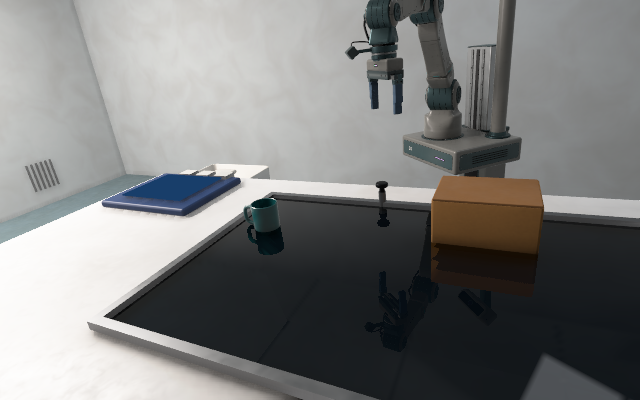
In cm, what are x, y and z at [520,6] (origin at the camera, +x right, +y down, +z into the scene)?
(142.3, -137.3, 269.1)

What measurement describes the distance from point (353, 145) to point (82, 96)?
3395 mm

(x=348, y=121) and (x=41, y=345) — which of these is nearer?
(x=41, y=345)

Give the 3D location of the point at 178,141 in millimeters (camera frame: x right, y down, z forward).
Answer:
(-1699, -703, 4555)

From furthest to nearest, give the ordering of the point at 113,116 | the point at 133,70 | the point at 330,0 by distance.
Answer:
1. the point at 113,116
2. the point at 133,70
3. the point at 330,0

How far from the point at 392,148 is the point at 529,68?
4.005 ft

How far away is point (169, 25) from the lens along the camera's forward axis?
3975 mm

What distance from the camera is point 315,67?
3.49 meters

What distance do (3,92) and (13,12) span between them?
82.9 centimetres

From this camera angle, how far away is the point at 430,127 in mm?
1484

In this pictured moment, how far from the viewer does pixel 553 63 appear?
2.74 metres

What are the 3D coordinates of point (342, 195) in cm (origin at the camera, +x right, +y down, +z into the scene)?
(7.5, -1.5, 125.6)

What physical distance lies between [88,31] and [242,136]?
2315 millimetres

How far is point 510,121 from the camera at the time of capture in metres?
3.00

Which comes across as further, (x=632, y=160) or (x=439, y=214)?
(x=632, y=160)

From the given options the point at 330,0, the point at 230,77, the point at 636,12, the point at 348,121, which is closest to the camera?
the point at 636,12

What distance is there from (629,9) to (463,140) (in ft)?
6.75

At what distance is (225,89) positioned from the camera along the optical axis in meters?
3.99

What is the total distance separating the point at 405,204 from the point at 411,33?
2441 millimetres

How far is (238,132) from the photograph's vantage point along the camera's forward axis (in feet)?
13.57

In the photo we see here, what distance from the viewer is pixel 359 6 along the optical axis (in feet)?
10.28

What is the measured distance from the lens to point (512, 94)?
2.92m

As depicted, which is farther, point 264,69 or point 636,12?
point 264,69
